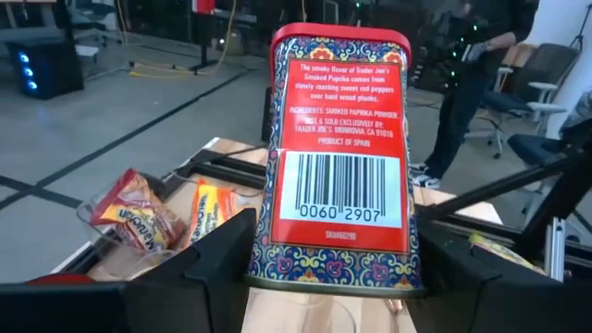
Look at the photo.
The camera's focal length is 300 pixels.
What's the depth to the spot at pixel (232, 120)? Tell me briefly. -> Looks like 2951 mm.
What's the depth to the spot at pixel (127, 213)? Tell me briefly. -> Looks like 424 mm.
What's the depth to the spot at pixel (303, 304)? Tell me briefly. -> Looks like 444 mm.
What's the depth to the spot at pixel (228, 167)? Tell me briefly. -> Looks like 719 mm.
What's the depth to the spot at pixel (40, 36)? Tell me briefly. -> Looks like 2751 mm.
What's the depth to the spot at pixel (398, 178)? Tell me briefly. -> Looks like 80 mm.
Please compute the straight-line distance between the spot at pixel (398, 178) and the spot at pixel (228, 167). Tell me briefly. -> Approximately 667 mm.
